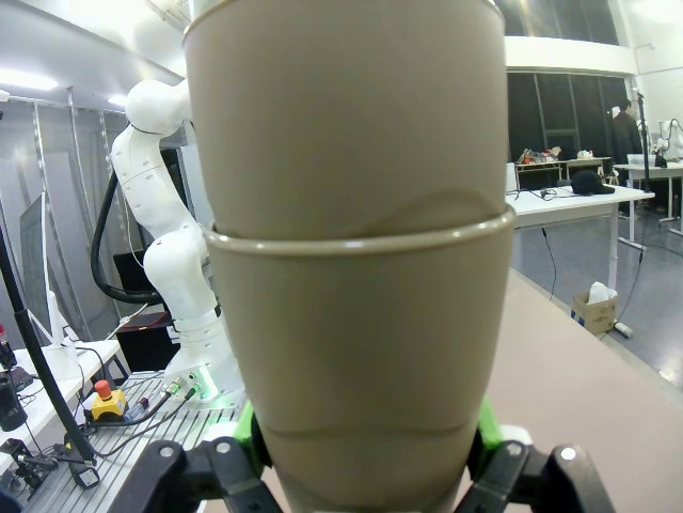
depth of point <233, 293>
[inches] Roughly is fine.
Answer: 3
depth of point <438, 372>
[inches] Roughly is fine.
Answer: 3
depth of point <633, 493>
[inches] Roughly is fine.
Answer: 10
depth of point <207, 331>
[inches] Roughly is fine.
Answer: 32
